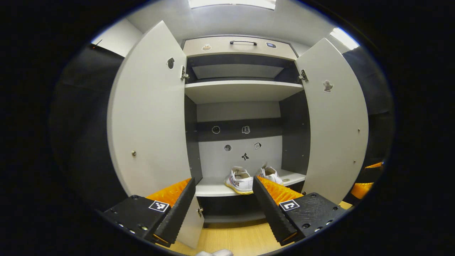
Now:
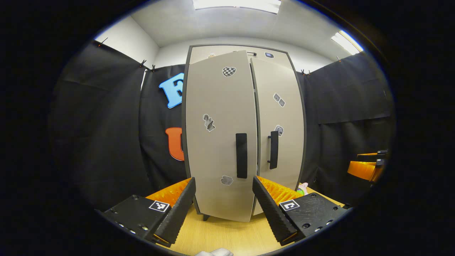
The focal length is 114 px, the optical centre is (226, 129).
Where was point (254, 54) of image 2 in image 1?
[254, 43]
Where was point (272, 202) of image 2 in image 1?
on the gripper
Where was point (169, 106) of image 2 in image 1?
hidden
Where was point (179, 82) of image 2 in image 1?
hidden
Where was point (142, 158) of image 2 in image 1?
hidden
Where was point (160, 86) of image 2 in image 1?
hidden
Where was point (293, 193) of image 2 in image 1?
on the gripper
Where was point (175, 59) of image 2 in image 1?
hidden
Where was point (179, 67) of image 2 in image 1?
hidden
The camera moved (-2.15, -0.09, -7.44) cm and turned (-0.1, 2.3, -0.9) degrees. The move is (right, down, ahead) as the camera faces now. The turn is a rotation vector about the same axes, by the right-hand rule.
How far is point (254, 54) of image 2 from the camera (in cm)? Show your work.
Match in image 1: (254, 43)
Lens distortion: too large to triangulate
Depth by eye ≈ 41.9 cm
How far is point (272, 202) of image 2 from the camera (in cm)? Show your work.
Match in image 1: it moves with the camera, so can't triangulate
Depth by eye ≈ 7.8 cm
